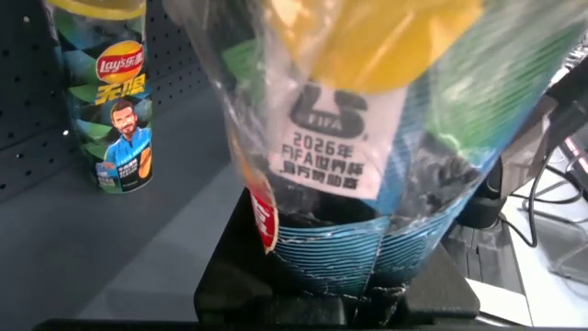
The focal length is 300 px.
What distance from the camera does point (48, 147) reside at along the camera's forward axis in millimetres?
325

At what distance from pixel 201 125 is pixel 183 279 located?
0.275 metres

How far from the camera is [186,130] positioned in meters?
0.472

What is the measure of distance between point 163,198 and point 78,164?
11.4cm

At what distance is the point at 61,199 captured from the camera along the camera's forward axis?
0.320m

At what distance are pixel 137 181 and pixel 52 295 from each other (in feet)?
0.449

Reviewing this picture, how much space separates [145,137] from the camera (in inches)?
13.27

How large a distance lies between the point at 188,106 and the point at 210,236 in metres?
0.283

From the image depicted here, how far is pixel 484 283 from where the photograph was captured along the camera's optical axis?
39.3cm

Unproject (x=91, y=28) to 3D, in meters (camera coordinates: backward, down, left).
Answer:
(-0.233, -0.111, 0.158)

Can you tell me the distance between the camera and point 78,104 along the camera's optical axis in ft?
0.877

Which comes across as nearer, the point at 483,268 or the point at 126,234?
the point at 126,234

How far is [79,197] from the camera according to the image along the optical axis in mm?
327

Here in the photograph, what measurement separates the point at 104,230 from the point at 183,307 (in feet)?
0.391

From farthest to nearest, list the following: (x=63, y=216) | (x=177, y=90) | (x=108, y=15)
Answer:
(x=177, y=90)
(x=63, y=216)
(x=108, y=15)

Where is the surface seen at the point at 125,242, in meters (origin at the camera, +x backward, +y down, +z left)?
(-0.300, 0.073, 0.168)

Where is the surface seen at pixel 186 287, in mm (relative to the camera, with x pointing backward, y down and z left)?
(-280, 110, 99)

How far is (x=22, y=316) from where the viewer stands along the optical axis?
23.2cm

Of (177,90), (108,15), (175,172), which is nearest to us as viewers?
(108,15)

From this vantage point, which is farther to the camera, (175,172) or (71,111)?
(175,172)

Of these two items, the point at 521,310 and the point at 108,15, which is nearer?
the point at 108,15

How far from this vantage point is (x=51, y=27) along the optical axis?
23.3 cm

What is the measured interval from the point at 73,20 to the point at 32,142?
0.156m
